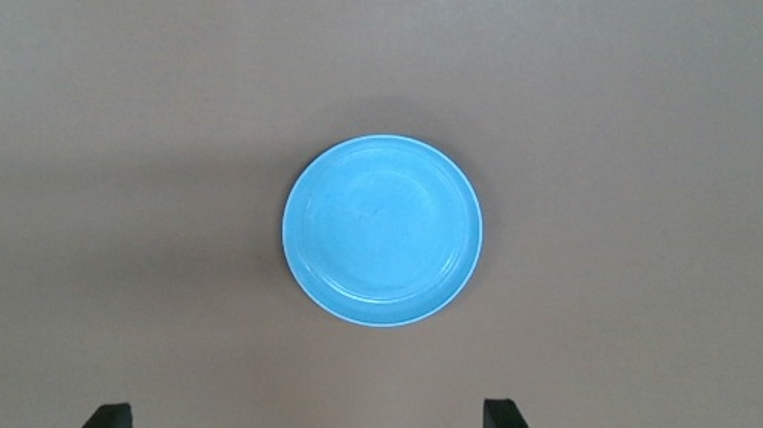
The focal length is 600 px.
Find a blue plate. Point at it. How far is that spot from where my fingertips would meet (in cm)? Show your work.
Where the fingertips would meet: at (308, 411), depth ≈ 16.4 cm
Blue plate: at (383, 227), depth ≈ 60.3 cm
Ahead = object depth − fingertip depth = 60.3 − 16.4 = 43.9 cm
Right of the fingertips ≈ 4.6 cm
Down from the fingertips ≈ -2.7 cm
Straight-line distance = √(ahead² + right² + down²) = √(43.9² + 4.6² + (-2.7)²) = 44.2 cm
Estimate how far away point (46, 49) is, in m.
0.58
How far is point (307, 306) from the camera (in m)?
0.63
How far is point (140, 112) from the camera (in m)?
0.59
